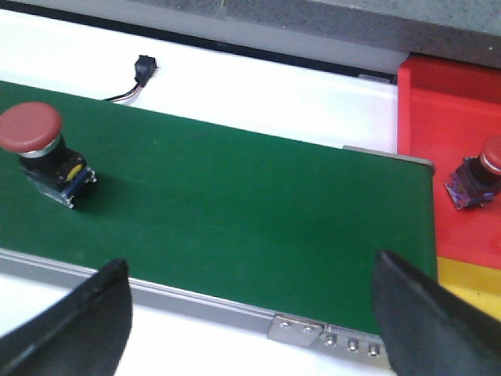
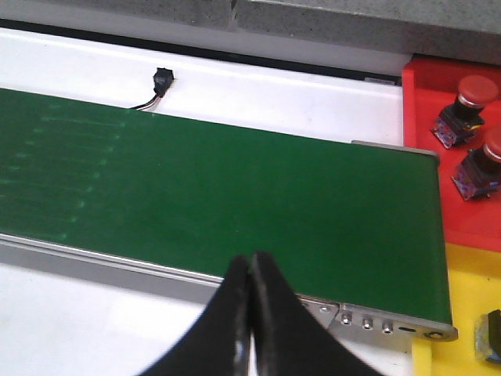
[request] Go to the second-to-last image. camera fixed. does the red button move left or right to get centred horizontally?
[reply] right
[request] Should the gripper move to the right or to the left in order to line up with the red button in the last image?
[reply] right
